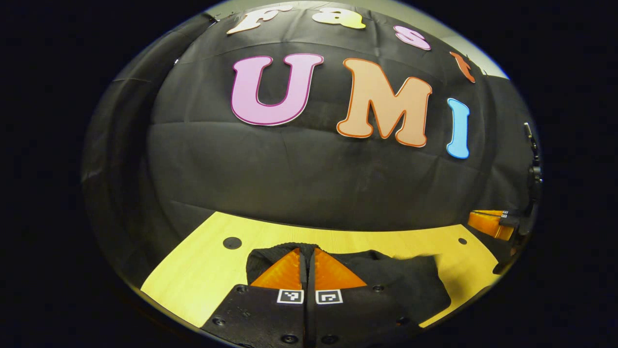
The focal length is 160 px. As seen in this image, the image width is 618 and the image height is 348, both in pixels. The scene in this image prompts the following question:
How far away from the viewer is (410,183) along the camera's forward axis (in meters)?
0.45

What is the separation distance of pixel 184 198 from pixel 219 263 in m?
0.37

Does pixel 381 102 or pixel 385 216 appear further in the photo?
pixel 385 216

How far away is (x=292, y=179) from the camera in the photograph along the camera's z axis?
445 millimetres

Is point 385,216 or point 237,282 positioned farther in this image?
point 385,216

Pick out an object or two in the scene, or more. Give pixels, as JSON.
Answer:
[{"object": "black garment", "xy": [403, 284]}, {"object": "yellow table", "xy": [193, 282]}]

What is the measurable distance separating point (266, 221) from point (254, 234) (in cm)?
11.2

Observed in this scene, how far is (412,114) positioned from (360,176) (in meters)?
0.31

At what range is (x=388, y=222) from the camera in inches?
19.20

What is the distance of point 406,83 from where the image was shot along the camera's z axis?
35.8 centimetres

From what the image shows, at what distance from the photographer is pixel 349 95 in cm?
38.2

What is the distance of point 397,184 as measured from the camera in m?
0.45

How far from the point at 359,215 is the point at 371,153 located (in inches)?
9.08

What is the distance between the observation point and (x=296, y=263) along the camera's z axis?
0.336 feet

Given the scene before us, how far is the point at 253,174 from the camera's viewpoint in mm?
442

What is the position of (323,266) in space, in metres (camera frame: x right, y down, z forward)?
(0.011, 0.080, 0.098)

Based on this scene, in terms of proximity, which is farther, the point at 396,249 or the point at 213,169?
the point at 213,169

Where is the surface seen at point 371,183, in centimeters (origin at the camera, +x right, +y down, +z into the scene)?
(19.3, 3.4, 44.8)
